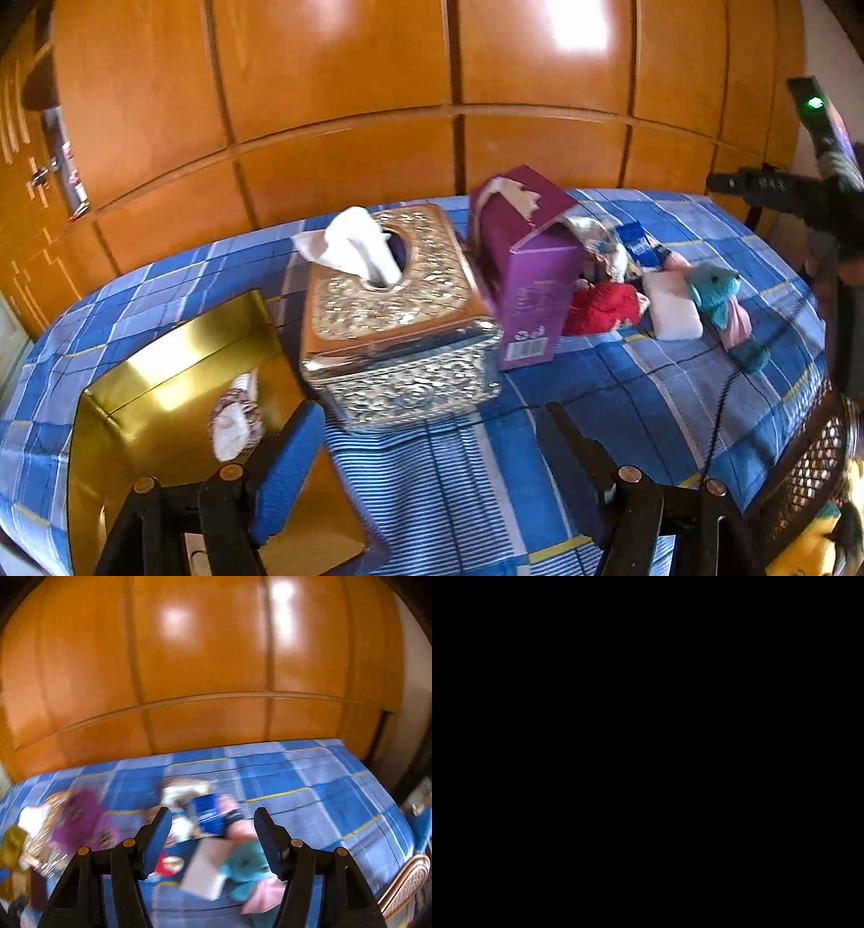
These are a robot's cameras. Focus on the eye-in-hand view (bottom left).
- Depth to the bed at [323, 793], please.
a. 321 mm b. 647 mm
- a
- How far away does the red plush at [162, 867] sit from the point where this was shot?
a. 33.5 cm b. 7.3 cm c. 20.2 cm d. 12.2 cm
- c
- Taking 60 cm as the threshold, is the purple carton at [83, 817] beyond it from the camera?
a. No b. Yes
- a
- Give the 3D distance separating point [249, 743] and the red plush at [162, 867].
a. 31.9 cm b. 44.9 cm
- b
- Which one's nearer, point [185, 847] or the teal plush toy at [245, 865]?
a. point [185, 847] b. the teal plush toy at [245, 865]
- b
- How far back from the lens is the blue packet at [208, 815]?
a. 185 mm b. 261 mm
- b
